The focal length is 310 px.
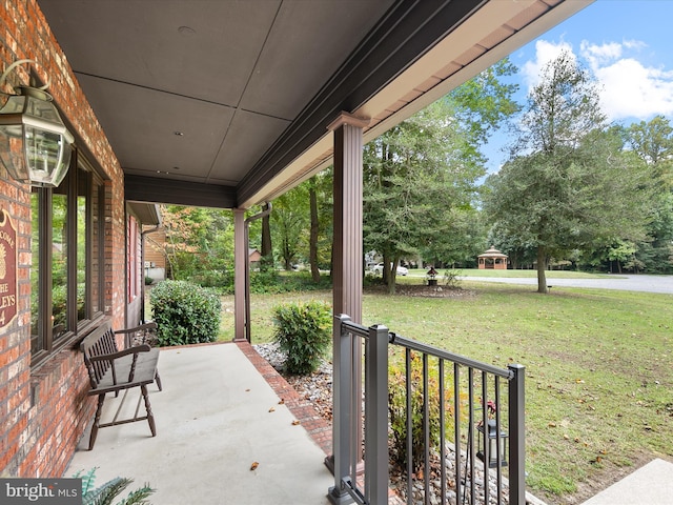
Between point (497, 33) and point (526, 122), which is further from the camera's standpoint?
point (526, 122)

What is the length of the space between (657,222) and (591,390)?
6344 millimetres

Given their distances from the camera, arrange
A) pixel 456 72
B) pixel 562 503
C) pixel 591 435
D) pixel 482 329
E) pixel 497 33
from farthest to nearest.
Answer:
pixel 482 329 → pixel 591 435 → pixel 562 503 → pixel 456 72 → pixel 497 33

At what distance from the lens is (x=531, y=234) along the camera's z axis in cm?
948

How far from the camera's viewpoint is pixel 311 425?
2594 mm

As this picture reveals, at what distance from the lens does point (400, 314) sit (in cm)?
849

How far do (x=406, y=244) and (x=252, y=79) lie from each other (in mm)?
8639

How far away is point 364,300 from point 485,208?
5000 mm

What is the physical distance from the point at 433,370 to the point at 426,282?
32.5ft

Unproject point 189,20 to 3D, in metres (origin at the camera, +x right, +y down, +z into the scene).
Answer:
(-0.72, -1.13, 1.53)

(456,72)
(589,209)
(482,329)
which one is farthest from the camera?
(589,209)

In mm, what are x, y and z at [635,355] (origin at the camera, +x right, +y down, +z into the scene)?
(5254, 1801, 5496)

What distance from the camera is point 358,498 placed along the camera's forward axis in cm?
161

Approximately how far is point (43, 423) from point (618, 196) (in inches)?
448

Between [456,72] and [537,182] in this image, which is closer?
[456,72]

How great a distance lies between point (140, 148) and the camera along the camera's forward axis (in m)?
3.47

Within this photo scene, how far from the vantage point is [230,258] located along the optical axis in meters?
13.7

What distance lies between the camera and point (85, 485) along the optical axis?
3.24 ft

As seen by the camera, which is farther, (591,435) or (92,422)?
(591,435)

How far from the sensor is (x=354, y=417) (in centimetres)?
191

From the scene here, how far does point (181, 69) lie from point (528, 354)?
6.91 m

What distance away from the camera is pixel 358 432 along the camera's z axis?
6.44 feet

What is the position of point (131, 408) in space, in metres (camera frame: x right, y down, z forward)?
(-1.88, 1.44, 2.88)
